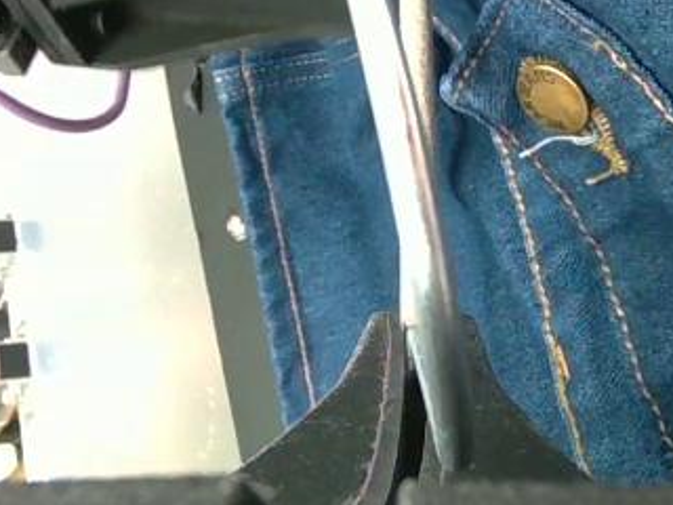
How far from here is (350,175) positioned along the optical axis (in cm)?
30.3

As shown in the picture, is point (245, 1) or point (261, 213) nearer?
point (245, 1)

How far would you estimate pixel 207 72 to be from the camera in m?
0.41

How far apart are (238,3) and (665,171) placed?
10.9 cm

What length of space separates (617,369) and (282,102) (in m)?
0.19

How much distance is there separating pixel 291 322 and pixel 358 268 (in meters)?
0.04

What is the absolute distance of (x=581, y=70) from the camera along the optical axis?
146 millimetres

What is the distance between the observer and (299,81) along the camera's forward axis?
31.0 centimetres

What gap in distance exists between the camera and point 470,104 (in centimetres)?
16.6

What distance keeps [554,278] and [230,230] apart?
21.9cm

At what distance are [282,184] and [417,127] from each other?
175 millimetres

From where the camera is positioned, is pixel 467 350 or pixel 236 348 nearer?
pixel 467 350

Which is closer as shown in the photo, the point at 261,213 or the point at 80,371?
the point at 261,213

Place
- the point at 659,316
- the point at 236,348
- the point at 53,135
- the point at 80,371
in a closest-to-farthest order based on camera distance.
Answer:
the point at 659,316, the point at 236,348, the point at 80,371, the point at 53,135

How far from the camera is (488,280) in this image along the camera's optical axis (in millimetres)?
225

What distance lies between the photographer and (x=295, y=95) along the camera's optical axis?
1.022 feet

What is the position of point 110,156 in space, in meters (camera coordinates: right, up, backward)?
(-0.140, 0.060, -0.541)

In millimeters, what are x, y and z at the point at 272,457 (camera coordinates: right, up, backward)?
(-6, -21, -87)

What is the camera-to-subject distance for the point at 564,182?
16.7 centimetres

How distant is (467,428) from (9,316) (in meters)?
0.80

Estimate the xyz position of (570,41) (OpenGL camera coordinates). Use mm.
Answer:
(42, 38, -142)

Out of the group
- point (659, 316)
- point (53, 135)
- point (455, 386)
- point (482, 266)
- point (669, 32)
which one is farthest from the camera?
point (53, 135)

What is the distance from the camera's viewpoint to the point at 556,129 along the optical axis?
159mm
